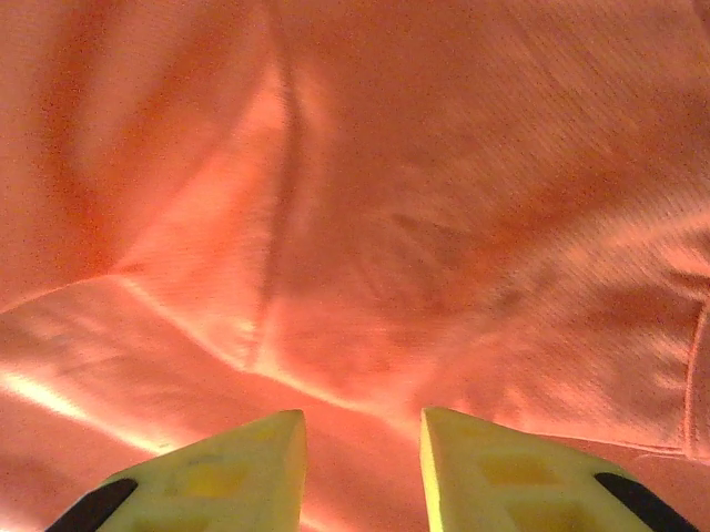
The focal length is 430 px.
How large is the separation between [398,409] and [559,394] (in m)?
0.052

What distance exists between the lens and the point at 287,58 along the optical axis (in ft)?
0.400

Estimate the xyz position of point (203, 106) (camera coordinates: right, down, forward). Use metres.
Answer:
(-0.046, -0.047, 0.128)

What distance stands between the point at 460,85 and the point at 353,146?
0.034m

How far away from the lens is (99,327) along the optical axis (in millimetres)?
148

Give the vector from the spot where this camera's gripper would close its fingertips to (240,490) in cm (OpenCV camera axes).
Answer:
(-1.8, -0.3, -3.1)

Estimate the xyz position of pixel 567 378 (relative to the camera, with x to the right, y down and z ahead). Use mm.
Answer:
(66, 36, 136)

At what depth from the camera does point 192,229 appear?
13.7 cm

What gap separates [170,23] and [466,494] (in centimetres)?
13.8

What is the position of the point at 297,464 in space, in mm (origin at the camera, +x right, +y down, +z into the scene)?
(-12, 40, 86)

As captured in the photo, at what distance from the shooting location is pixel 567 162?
0.397 ft

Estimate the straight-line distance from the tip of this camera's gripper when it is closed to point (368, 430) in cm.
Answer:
5.8

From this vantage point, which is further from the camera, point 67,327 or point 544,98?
point 67,327

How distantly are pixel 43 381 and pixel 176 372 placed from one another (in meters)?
0.052

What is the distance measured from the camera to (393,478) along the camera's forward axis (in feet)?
0.499

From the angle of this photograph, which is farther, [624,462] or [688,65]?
[624,462]

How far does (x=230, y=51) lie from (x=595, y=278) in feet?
0.412

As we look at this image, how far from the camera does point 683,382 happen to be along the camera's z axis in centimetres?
13.3

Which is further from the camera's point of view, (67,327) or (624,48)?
(67,327)

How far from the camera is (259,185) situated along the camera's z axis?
13.1cm

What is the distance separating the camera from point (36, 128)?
0.134m

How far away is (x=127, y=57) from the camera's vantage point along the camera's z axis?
12.6cm

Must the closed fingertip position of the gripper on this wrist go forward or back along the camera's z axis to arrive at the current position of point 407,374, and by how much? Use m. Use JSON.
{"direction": "forward", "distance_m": 0.047}

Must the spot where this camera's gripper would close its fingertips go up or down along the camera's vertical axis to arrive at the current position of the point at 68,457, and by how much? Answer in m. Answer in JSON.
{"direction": "down", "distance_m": 0.037}
